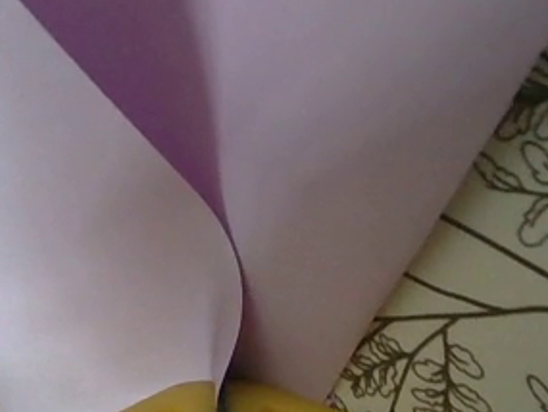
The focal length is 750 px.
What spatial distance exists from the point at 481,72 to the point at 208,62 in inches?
1.04

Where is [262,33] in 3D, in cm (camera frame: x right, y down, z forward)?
(-0.1, -1.5, 6.4)

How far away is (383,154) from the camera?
0.207 ft

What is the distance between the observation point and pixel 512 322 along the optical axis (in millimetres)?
64

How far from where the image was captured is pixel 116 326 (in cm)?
10.1

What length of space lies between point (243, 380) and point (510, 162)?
0.045 meters

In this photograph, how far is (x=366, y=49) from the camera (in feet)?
0.193

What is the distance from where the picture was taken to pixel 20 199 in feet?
0.323

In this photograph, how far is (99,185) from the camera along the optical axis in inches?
3.48

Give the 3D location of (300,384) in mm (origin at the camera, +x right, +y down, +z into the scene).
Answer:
(3, 19, 85)

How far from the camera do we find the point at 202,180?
0.258 ft

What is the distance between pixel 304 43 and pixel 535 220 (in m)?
0.023

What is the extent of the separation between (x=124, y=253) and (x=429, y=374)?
39 millimetres

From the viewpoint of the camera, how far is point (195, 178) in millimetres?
79

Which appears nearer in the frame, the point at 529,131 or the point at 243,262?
the point at 529,131

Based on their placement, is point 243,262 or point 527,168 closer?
point 527,168

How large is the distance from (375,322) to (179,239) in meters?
0.024

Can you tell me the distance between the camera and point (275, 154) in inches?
2.74

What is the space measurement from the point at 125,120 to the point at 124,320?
30 mm

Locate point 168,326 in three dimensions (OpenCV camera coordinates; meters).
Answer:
(-0.013, 0.015, 0.094)

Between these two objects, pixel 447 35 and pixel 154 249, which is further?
pixel 154 249
